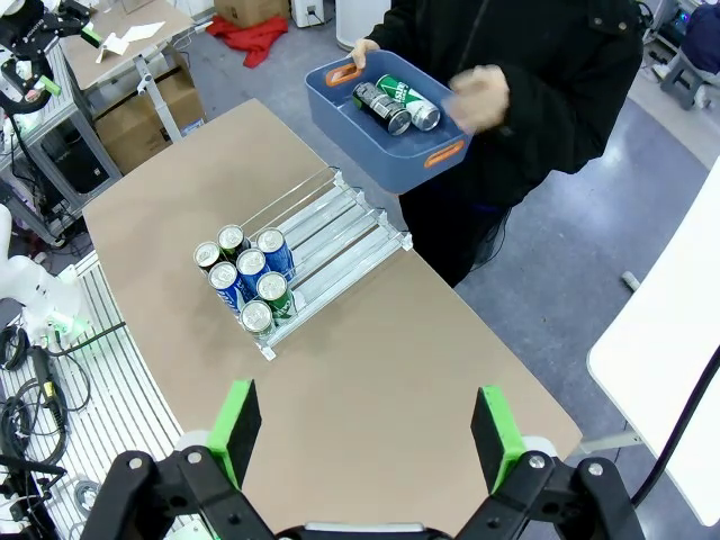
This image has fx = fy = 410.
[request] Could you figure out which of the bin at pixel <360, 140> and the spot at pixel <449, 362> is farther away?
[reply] spot at pixel <449, 362>
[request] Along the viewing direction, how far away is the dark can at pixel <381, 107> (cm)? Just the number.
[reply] 65.3
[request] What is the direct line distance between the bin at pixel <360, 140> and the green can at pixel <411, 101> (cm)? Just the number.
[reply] 14.2
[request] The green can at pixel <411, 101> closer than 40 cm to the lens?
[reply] No
